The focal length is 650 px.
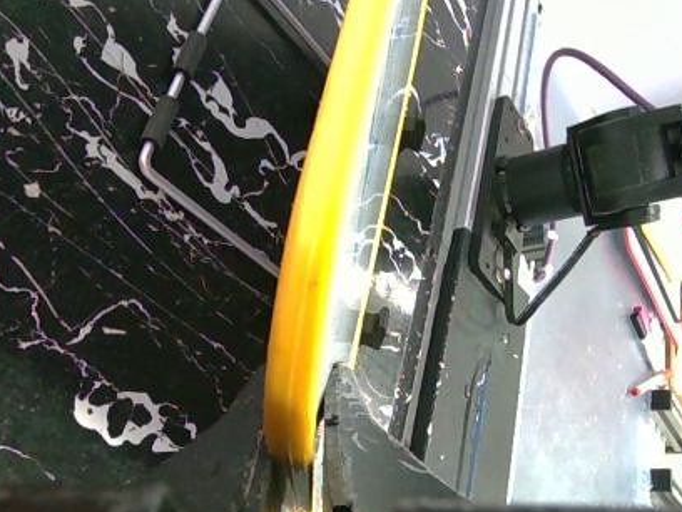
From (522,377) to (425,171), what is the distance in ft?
0.668

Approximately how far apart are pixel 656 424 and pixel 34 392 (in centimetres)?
85.7

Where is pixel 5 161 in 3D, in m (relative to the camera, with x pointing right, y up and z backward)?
(-0.128, 0.036, -0.245)

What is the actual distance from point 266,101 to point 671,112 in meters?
0.303

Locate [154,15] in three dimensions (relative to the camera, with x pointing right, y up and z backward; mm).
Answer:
(-90, 116, -317)

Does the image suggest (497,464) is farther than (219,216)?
Yes

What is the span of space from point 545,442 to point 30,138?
50.1 cm

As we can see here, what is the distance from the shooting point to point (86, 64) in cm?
28.1

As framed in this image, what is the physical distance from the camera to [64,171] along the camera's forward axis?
26.3cm

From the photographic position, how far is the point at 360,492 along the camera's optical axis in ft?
0.264

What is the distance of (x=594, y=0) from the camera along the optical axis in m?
0.781

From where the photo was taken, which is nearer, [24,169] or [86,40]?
[24,169]

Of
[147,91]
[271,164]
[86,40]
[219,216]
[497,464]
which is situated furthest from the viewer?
[497,464]

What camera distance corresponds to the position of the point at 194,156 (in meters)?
0.321

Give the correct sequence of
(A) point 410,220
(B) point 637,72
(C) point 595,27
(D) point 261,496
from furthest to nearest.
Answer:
(B) point 637,72, (C) point 595,27, (A) point 410,220, (D) point 261,496

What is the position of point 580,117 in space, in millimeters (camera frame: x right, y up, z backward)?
(295, 169, -829)

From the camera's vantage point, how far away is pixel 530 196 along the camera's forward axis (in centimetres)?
55.9

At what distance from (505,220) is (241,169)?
11.59 inches

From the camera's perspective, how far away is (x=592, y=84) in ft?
2.867

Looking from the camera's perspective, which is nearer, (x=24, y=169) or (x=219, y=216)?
(x=24, y=169)

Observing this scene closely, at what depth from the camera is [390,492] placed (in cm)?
8.1

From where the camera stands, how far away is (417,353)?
45.6 cm

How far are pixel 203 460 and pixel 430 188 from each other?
1.416ft
